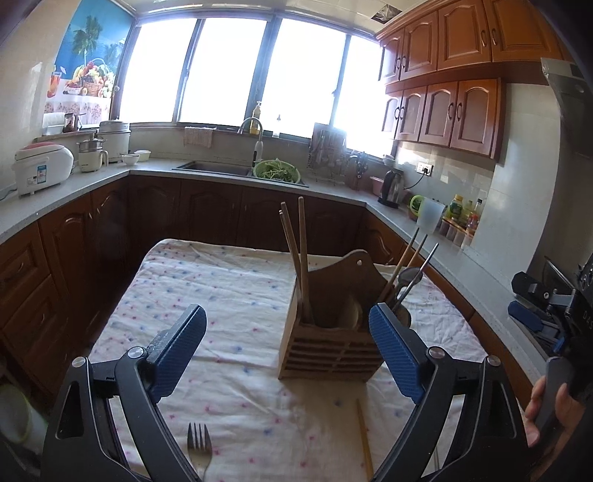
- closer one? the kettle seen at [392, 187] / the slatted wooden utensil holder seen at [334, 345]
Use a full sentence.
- Weighing the kettle seen at [392, 187] against the slatted wooden utensil holder seen at [334, 345] for camera distance, the nearer is the slatted wooden utensil holder.
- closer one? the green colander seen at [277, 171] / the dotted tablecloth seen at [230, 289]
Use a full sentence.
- Weighing the green colander seen at [277, 171] against the dotted tablecloth seen at [230, 289] for camera distance, the nearer is the dotted tablecloth.
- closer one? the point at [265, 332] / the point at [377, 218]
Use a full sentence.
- Weighing the point at [265, 332] against the point at [377, 218] for camera distance, the nearer is the point at [265, 332].
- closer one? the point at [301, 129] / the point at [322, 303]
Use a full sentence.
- Weighing the point at [301, 129] against the point at [322, 303] for camera distance, the nearer is the point at [322, 303].
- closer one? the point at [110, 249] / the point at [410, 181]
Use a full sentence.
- Weighing the point at [110, 249] against the point at [410, 181] for camera distance, the nearer is the point at [110, 249].
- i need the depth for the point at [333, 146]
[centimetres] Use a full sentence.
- Seen from the camera, the point at [333, 146] lies at a depth of 147.4 centimetres.
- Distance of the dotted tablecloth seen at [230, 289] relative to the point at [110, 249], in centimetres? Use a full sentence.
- The real-world distance between the point at [110, 249] and the dotted tablecloth seen at [230, 289] is approximately 104.6 centimetres.
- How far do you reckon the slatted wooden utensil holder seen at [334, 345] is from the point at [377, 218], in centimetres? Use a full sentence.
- The real-world distance between the slatted wooden utensil holder seen at [334, 345] and the point at [377, 218] is approximately 101.4 centimetres.
